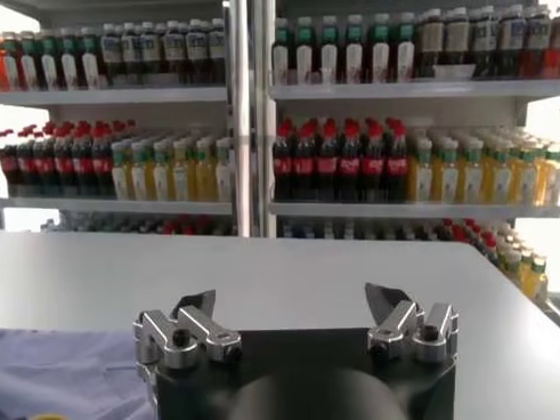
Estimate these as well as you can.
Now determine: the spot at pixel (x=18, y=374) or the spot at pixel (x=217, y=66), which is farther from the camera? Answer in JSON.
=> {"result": "spot at pixel (x=217, y=66)"}
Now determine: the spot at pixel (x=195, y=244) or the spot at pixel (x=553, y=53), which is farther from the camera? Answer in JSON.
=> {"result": "spot at pixel (x=553, y=53)"}
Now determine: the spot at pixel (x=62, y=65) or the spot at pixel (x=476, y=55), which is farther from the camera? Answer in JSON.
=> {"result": "spot at pixel (x=62, y=65)"}
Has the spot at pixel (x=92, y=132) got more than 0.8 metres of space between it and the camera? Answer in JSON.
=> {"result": true}
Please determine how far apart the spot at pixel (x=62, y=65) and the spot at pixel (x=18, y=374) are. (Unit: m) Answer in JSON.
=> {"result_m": 1.190}
